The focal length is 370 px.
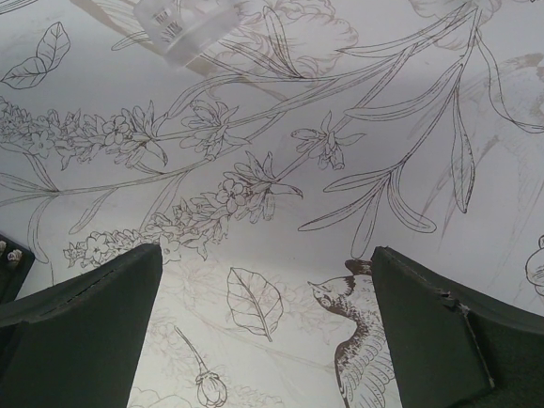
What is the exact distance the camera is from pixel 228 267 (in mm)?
236

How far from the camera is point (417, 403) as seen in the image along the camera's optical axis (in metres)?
0.10

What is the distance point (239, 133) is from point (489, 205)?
162mm

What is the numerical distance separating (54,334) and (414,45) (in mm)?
252

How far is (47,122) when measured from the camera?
0.914 feet

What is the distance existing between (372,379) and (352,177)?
120 mm

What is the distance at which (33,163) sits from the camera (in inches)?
10.80

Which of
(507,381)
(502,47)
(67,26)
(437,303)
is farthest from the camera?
(67,26)

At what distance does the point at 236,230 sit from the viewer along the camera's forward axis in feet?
0.79

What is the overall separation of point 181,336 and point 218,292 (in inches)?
1.43

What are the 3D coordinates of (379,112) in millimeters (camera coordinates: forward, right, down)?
(237, 69, -59)

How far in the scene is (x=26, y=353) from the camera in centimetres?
6.7

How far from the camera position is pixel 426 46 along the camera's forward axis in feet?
0.79

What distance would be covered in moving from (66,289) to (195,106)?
0.619ft

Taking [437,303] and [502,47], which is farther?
[502,47]

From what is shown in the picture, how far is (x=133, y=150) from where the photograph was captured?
0.859 feet

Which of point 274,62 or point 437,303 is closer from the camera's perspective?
point 437,303

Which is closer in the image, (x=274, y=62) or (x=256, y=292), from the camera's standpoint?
(x=256, y=292)

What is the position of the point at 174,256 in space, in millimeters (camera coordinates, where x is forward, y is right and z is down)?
(243, -65, 35)

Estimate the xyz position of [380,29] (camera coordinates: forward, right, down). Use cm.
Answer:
(24.7, 7.3, -11.6)

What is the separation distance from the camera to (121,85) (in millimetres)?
273

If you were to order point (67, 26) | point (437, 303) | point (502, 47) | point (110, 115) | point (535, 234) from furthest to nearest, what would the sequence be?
point (67, 26) > point (110, 115) > point (502, 47) > point (535, 234) > point (437, 303)

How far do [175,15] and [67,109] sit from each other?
0.353ft
